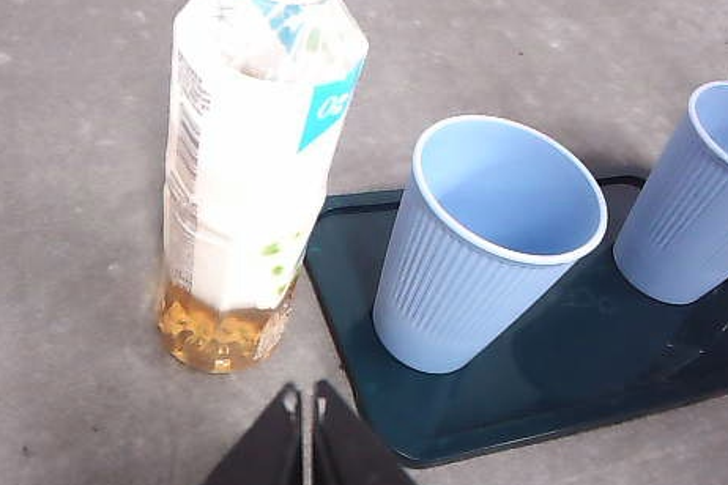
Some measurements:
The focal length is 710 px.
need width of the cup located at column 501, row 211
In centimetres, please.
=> 7.4 centimetres
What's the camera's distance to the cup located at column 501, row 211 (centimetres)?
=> 34.0 centimetres
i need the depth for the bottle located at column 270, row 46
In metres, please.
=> 0.215 metres
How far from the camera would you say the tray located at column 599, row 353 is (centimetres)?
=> 38.3 centimetres
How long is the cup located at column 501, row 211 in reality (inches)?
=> 4.6 inches
